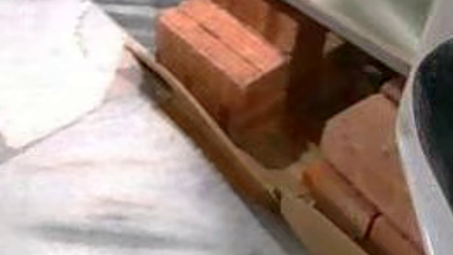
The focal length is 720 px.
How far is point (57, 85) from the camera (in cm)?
116.8
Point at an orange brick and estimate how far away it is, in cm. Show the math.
Position in the image: (348, 210)
Edge pixels: (306, 167), (368, 230)
Apparent span = √((368 − 306)² + (230 − 167)²) = 88 px
Physical span ≈ 10.6 cm
Distance from the camera = focal length × physical span / apparent span = 720 × 10.6 / 88 = 86.7 cm
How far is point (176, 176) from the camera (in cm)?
102.1
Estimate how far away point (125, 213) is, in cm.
97.9
